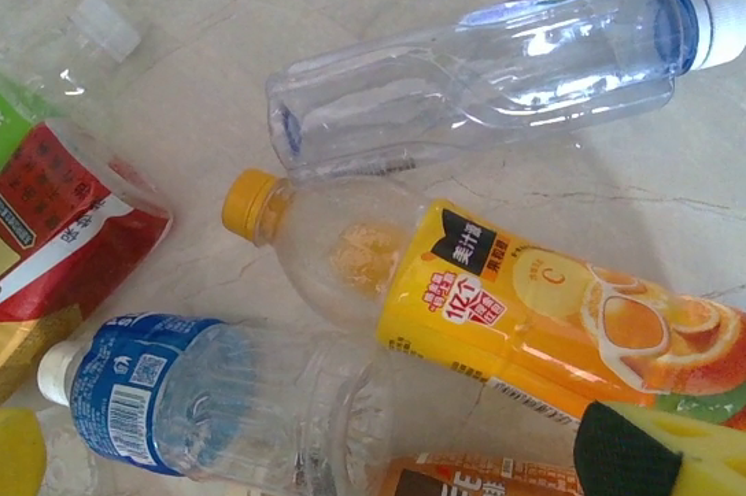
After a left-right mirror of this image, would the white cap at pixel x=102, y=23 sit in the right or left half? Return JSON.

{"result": "right"}

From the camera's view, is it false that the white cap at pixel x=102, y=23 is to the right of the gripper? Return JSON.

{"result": "yes"}

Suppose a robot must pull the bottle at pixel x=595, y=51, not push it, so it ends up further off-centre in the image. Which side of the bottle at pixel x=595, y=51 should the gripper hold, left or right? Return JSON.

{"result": "right"}

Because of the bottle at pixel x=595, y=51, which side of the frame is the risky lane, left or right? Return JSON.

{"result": "right"}

